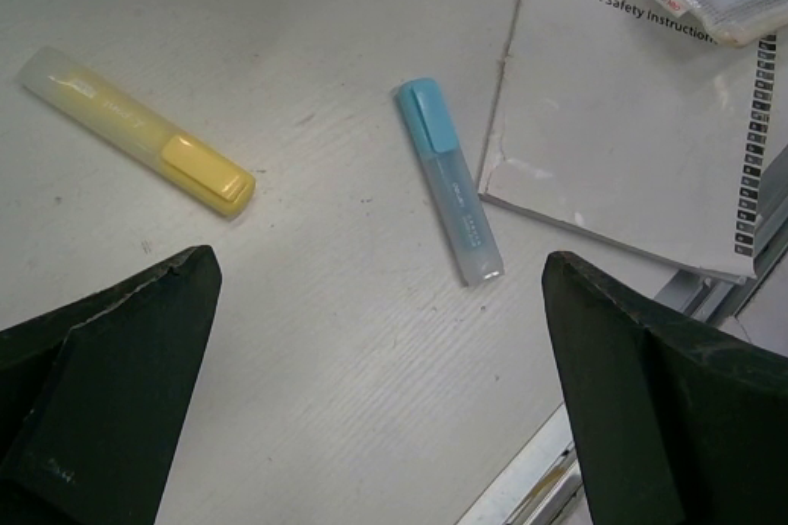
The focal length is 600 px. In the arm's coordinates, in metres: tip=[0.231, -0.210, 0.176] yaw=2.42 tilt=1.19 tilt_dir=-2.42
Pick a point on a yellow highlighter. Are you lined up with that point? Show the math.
Yellow highlighter: at (137, 128)
Going straight down, the gripper lands at: (288, 315)
Gap right in the picture ≈ -0.078 m
Gap up in the picture ≈ 0.082 m
Picture right, in the arm's axes = (cos(yaw), sin(yaw)) = (cos(2.42), sin(2.42)) = (-0.751, 0.661)
Picture up, in the arm's axes = (-sin(yaw), cos(yaw)) = (-0.661, -0.751)
Move = gap right · picture right + gap up · picture up = -0.078 · (-0.751, 0.661) + 0.082 · (-0.661, -0.751) = (0.004, -0.113) m
New position = tip + move = (0.231, -0.210) + (0.004, -0.113) = (0.235, -0.323) m
Distance to move = √(0.004² + (-0.113)²) = 0.113 m
Lined up (within 0.02 m)? 0.113 ≥ 0.02, so no
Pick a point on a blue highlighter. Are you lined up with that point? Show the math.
Blue highlighter: at (449, 183)
Going straight down, the gripper lands at: (288, 315)
Gap right in the picture ≈ 0.080 m
Gap up in the picture ≈ 0.072 m
Picture right, in the arm's axes = (cos(yaw), sin(yaw)) = (cos(2.42), sin(2.42)) = (-0.751, 0.661)
Picture up, in the arm's axes = (-sin(yaw), cos(yaw)) = (-0.661, -0.751)
Move = gap right · picture right + gap up · picture up = 0.080 · (-0.751, 0.661) + 0.072 · (-0.661, -0.751) = (-0.108, -0.001) m
New position = tip + move = (0.231, -0.210) + (-0.108, -0.001) = (0.123, -0.211) m
Distance to move = √((-0.108)² + (-0.001)²) = 0.108 m
Lined up (within 0.02 m)? 0.108 ≥ 0.02, so no
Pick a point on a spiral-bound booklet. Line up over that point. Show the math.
Spiral-bound booklet: at (622, 114)
Going straight down, the gripper lands at: (288, 315)
Gap right in the picture ≈ 0.199 m
Gap up in the picture ≈ 0.130 m
Picture right, in the arm's axes = (cos(yaw), sin(yaw)) = (cos(2.42), sin(2.42)) = (-0.751, 0.661)
Picture up, in the arm's axes = (-sin(yaw), cos(yaw)) = (-0.661, -0.751)
Move = gap right · picture right + gap up · picture up = 0.199 · (-0.751, 0.661) + 0.130 · (-0.661, -0.751) = (-0.235, 0.034) m
New position = tip + move = (0.231, -0.210) + (-0.235, 0.034) = (-0.004, -0.176) m
Distance to move = √((-0.235)² + 0.034²) = 0.237 m
Lined up before the move (within 0.02 m)? 0.237 ≥ 0.02, so no
